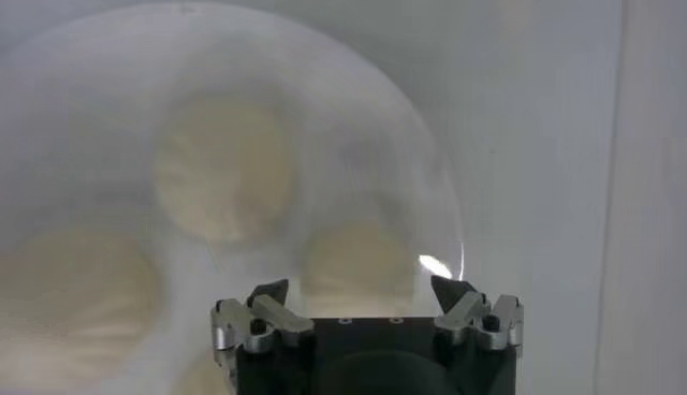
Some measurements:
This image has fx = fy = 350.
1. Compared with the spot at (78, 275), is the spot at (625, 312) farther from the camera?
Yes.
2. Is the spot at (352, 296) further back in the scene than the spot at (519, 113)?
No.
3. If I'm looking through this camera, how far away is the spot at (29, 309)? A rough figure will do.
Close to 19 centimeters.
